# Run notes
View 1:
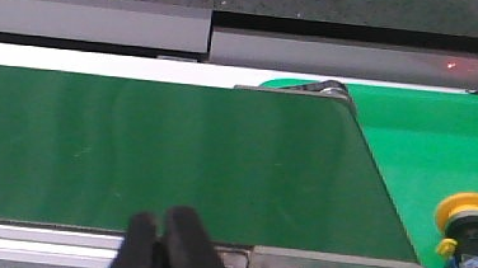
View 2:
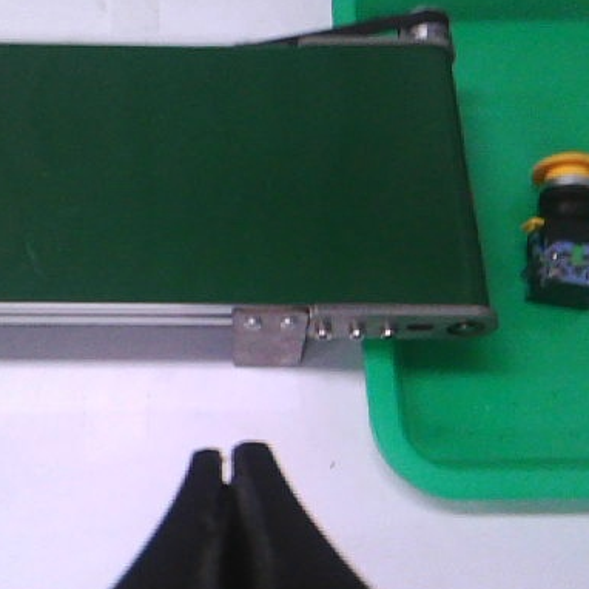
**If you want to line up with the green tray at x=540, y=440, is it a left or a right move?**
Right

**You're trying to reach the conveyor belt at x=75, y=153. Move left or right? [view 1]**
Left

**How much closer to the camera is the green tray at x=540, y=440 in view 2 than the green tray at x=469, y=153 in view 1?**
0.123 meters

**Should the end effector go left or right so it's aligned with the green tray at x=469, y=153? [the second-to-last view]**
Right

